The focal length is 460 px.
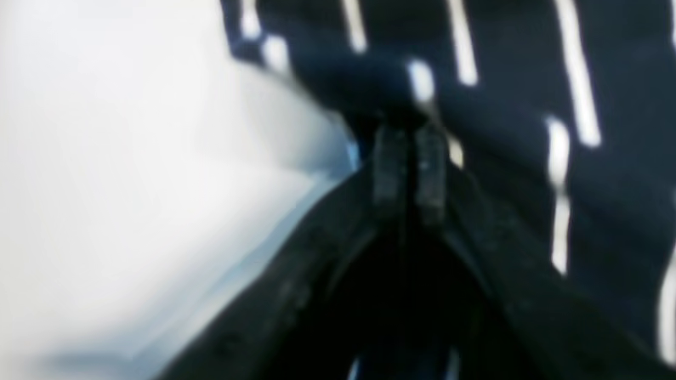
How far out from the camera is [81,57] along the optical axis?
0.127 m

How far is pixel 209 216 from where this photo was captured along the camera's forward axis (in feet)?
0.393

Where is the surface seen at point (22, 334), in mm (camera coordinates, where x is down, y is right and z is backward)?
(36, -78, -129)

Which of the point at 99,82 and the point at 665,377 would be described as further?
the point at 99,82

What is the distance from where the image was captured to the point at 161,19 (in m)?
0.123

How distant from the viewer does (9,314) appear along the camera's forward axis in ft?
0.426

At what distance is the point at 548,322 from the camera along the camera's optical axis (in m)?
0.059

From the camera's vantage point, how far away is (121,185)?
125 mm

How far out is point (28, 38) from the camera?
5.15 inches

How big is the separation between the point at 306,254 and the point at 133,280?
6.4cm

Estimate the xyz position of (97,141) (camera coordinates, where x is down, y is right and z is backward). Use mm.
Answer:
(-12, -59, -127)

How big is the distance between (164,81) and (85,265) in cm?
5.0

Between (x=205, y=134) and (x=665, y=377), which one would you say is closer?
(x=665, y=377)

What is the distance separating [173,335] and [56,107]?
2.54 inches

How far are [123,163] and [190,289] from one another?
0.116ft

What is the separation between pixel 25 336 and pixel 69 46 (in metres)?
0.074

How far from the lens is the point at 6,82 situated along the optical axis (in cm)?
13.2

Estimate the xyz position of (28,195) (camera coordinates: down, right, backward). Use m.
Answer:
(0.002, -0.077, -0.130)

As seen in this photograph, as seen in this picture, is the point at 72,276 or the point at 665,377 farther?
the point at 72,276

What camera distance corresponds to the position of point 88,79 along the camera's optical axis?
0.127 metres
